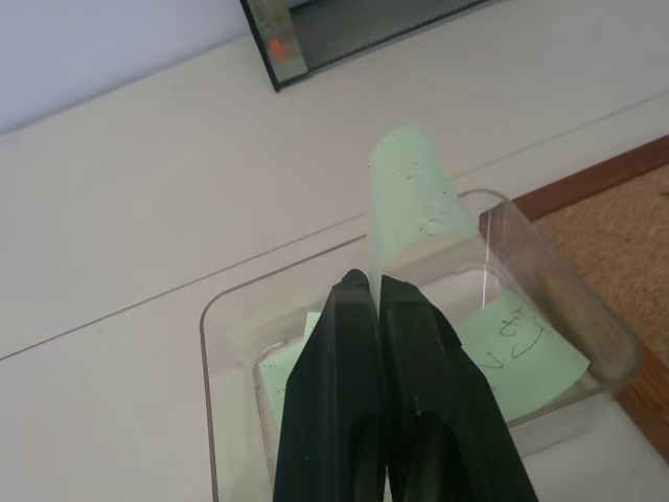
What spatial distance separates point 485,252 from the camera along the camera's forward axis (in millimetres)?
228

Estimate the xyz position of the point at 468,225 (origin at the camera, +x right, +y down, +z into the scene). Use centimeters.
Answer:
(3.0, -0.7, 9.3)

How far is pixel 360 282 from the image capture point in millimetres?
87

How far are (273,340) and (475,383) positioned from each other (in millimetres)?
168

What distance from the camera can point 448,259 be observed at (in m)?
0.225

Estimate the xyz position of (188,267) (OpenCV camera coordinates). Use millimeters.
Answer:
(-106, 7, 295)

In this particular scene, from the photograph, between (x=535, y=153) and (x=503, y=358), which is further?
(x=535, y=153)

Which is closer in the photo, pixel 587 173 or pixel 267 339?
pixel 267 339

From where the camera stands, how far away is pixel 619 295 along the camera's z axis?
18.9 cm

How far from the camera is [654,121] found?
26.1cm

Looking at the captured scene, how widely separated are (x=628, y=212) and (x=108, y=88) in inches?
24.10

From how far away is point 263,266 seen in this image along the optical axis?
275 millimetres

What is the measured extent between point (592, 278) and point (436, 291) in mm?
76

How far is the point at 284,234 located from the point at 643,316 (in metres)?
0.209

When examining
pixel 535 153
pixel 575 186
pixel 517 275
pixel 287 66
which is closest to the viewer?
pixel 517 275

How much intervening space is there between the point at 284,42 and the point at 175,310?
0.868 ft

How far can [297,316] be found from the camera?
0.223m

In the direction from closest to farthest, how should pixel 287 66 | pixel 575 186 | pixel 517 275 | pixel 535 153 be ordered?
pixel 517 275 → pixel 575 186 → pixel 535 153 → pixel 287 66

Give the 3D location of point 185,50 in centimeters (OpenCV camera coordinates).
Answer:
(-20.0, -27.7, 53.8)

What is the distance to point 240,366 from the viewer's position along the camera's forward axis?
0.682 feet

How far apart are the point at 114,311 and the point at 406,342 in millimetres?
279

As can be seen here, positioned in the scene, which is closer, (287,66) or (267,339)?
(267,339)

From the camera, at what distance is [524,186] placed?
0.257 meters
